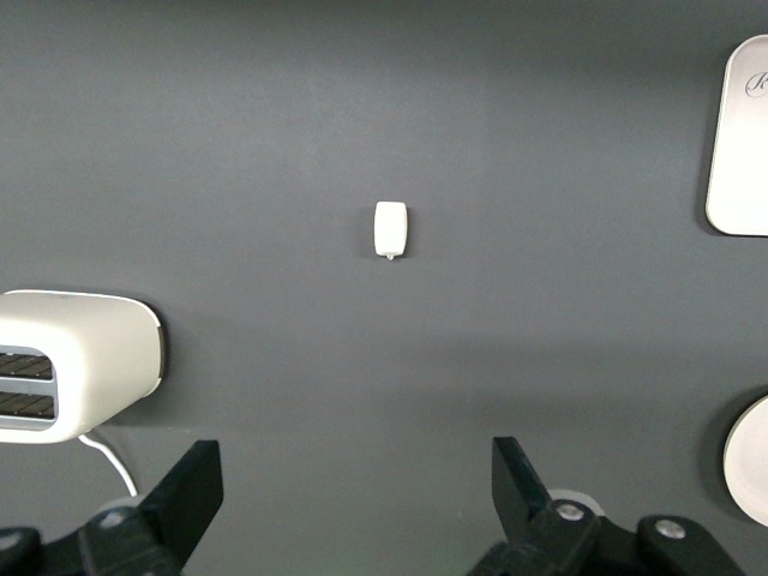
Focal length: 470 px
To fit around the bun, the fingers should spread 4 centimeters.
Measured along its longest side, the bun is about 7 centimeters.
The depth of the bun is 54 centimeters.
